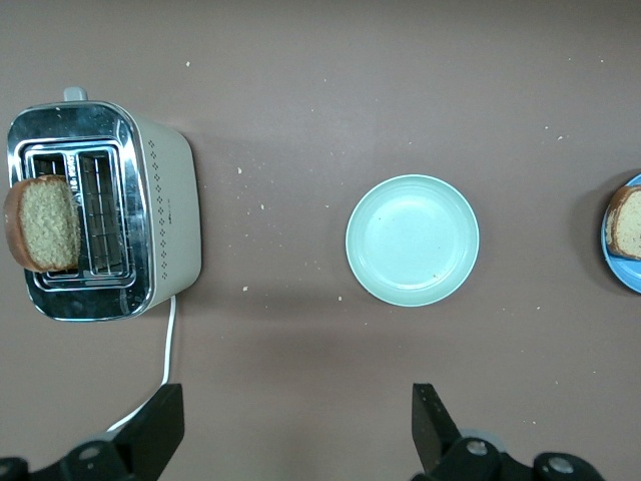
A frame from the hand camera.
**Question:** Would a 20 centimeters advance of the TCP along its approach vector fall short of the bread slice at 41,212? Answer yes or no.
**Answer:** yes

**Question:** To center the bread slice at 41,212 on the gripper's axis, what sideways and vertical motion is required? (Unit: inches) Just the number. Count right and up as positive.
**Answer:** (-11.5, 2.9)

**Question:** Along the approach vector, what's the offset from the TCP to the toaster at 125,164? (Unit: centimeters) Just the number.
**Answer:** 27.0

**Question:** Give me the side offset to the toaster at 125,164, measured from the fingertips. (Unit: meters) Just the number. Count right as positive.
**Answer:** -0.207

